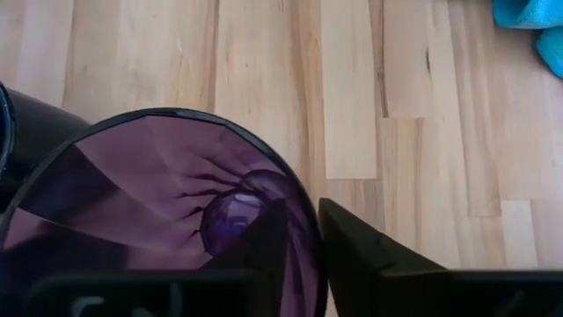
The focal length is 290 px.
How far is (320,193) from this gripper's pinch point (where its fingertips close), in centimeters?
12.6

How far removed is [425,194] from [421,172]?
0.018 m

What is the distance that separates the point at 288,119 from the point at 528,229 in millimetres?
209

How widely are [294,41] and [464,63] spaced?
0.480 ft

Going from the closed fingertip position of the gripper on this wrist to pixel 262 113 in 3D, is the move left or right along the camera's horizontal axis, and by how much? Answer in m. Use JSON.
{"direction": "left", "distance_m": 0.026}

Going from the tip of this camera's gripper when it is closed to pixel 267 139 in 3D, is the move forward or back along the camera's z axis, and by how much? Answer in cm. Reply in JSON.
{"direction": "forward", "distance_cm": 13.1}

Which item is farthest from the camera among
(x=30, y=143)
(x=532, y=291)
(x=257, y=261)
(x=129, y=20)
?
(x=129, y=20)

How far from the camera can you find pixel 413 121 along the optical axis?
0.238 m

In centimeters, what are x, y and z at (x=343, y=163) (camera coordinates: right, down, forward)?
(5.1, 0.3, 23.5)

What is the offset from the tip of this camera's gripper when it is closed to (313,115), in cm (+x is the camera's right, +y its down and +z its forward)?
(1.7, -5.5, 13.2)

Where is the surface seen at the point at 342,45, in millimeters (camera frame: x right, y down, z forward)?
(54, -99, 249)

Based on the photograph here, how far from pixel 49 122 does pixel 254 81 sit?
14.9cm

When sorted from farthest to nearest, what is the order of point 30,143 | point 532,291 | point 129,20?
point 129,20 → point 30,143 → point 532,291

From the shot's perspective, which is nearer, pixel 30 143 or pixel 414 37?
pixel 30 143

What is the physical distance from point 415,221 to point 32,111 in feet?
0.907

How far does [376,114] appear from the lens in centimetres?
24.0

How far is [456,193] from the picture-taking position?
0.230m

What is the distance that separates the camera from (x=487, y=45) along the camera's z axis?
0.245m

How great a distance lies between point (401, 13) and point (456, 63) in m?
0.064

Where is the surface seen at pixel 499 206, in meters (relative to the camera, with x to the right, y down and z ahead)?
(0.175, 0.037, 0.227)

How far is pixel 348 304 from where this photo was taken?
7.2 centimetres

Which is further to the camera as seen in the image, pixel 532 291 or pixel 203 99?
pixel 203 99

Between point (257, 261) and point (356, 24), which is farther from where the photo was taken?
point (356, 24)

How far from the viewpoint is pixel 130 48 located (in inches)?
10.05

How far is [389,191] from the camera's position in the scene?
231mm

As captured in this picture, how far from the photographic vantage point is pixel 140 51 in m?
0.254

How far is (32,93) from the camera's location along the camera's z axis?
25.2 cm
